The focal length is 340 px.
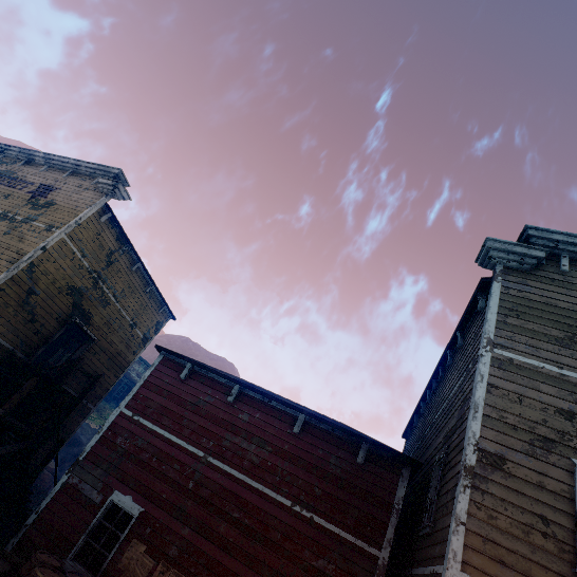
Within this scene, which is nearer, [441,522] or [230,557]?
[441,522]

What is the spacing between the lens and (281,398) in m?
9.98

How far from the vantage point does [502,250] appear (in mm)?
8467

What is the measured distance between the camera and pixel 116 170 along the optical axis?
584 inches

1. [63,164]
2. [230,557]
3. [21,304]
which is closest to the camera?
[230,557]

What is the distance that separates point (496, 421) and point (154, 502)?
26.1 feet

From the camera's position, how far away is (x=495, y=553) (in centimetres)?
488

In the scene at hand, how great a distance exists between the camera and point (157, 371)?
421 inches

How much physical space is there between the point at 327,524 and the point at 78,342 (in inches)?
681

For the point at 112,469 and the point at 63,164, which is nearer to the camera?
the point at 112,469

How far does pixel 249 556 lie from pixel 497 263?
9.01 m

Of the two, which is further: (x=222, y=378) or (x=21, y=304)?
(x=21, y=304)

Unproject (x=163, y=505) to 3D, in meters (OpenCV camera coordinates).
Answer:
(-3.10, 5.37, 8.19)

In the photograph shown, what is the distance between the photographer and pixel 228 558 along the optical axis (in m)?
7.41

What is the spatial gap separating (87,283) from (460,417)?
47.4 feet

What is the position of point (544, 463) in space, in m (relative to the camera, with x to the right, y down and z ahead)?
(4.24, 2.91, 5.58)

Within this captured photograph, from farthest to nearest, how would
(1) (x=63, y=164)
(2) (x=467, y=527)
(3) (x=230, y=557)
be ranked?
(1) (x=63, y=164) → (3) (x=230, y=557) → (2) (x=467, y=527)

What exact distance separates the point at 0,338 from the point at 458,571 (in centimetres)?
1458

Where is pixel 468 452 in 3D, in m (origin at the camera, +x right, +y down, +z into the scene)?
(3.07, 2.82, 5.75)

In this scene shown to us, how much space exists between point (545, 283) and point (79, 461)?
41.7 feet

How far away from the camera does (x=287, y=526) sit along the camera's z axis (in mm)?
7703

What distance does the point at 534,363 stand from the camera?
6.72m

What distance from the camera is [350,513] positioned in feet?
25.5
